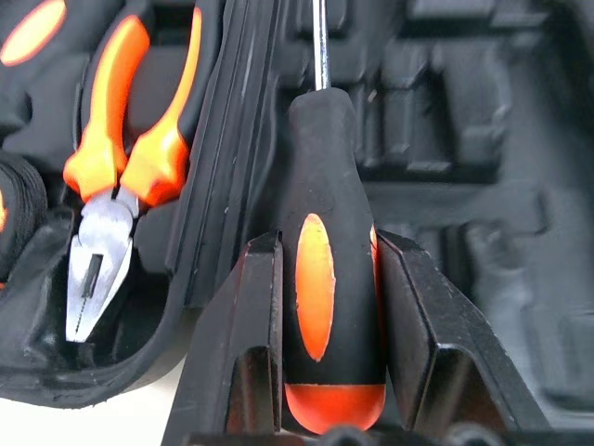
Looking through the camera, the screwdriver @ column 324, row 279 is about 7.7 cm away.
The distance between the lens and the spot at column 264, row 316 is 6.2 cm.
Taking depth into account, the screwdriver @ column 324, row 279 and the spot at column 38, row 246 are 10.5 cm apart.
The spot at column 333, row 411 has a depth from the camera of 7.2 cm.
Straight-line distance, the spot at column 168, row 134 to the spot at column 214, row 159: 2.3 cm.
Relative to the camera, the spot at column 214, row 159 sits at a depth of 12.4 cm.
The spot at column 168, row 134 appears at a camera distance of 13.2 cm.
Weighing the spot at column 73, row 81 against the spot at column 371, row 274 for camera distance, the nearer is the spot at column 371, row 274.
